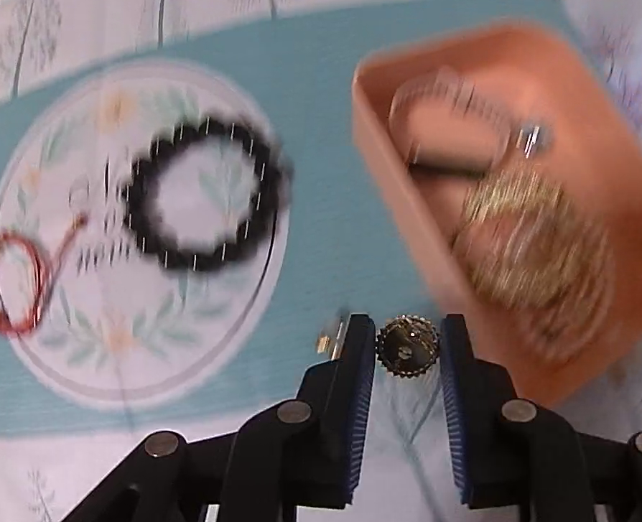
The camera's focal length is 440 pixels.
**Looking at this photo, what's the depth of the spot at <211, 11>? [centimeters] Roughly is fine. Tell me briefly.**
Approximately 27 cm.

**Can you tell how far the spot at <199, 463> is from the camera? [centimeters] Roughly is fine. Tell me briefly.**
Looks like 8 cm.

**In this picture, how far from the camera is the spot at <62, 289>? [centimeters] Roughly is fine. Tell me briefly.**
22 cm, roughly.

**In this photo, does the spot at <269, 310> lie less than 31 cm from the point the shot was taken from? True or false?**
true

